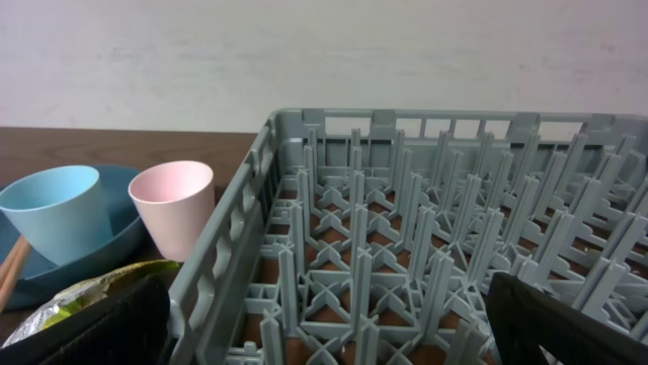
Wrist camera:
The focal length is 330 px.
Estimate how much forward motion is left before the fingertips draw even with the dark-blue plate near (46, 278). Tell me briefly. About 5.1 inches along the axis.
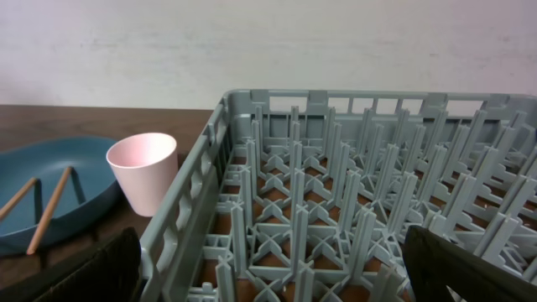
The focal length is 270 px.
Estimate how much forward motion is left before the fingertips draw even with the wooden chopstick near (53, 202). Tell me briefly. About 7.6 inches along the axis.
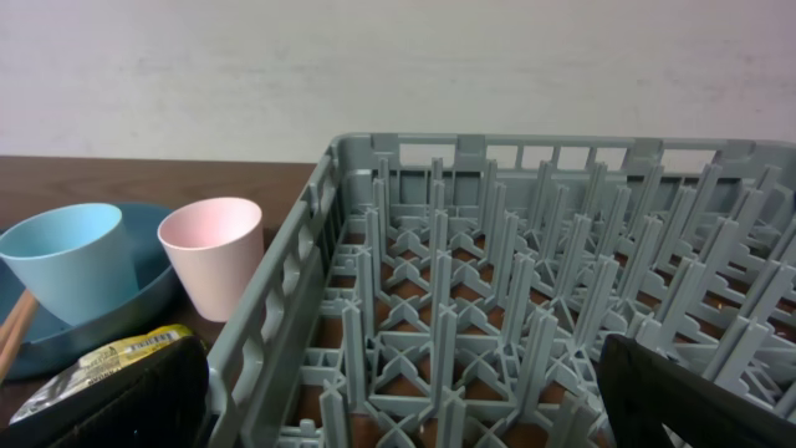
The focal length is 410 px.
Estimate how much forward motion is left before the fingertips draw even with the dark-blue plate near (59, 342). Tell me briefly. About 5.2 inches along the axis.
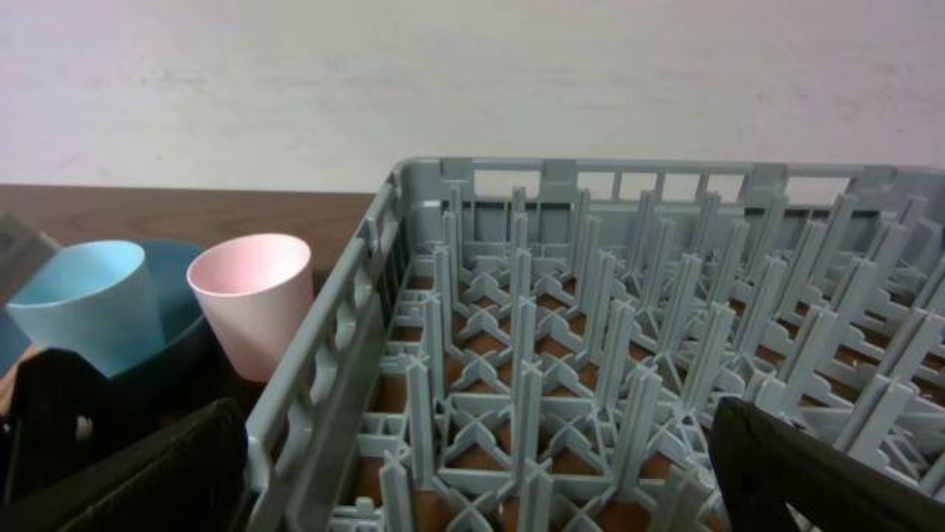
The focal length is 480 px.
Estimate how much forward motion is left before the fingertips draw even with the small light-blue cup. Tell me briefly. About 6.4 inches along the axis.
